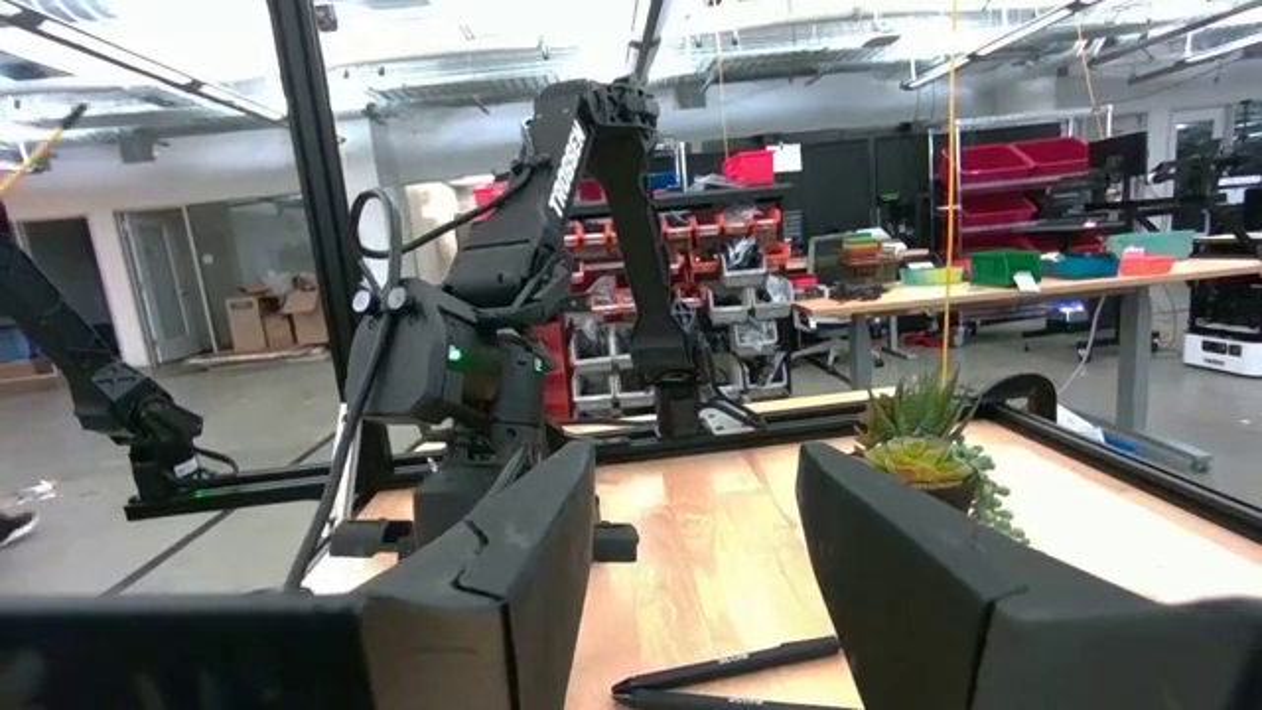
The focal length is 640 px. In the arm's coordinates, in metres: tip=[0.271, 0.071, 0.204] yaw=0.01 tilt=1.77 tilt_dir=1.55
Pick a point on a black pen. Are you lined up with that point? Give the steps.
Black pen: at (795, 651)
Spot straight below the gripper: below the picture
Error right in the picture ≈ 0.059 m
Error up in the picture ≈ 0.240 m
Picture right, in the arm's axes = (cos(yaw), sin(yaw)) = (cos(0.01), sin(0.01)) = (1.000, 0.010)
Picture up, in the arm's axes = (-sin(yaw), cos(yaw)) = (-0.010, 1.000)
Move = error right × picture right + error up × picture up = 0.059 × (1.000, 0.010) + 0.240 × (-0.010, 1.000) = (0.057, 0.241) m
New position = tip + move = (0.271, 0.071) + (0.057, 0.241) = (0.328, 0.312) m
Distance to move = √(0.057² + 0.241²) = 0.248 m
Lined up (within 0.02 m)? 0.248 ≥ 0.02, so no
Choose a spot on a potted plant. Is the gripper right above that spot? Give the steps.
Potted plant: at (913, 446)
Spot straight below the gripper: below the picture
Error right in the picture ≈ 0.185 m
Error up in the picture ≈ 0.357 m
Picture right, in the arm's axes = (cos(yaw), sin(yaw)) = (cos(0.01), sin(0.01)) = (1.000, 0.010)
Picture up, in the arm's axes = (-sin(yaw), cos(yaw)) = (-0.010, 1.000)
Move = error right × picture right + error up × picture up = 0.185 × (1.000, 0.010) + 0.357 × (-0.010, 1.000) = (0.181, 0.359) m
New position = tip + move = (0.271, 0.071) + (0.181, 0.359) = (0.452, 0.430) m
Distance to move = √(0.181² + 0.359²) = 0.402 m
Lined up (within 0.02 m)? 0.402 ≥ 0.02, so no
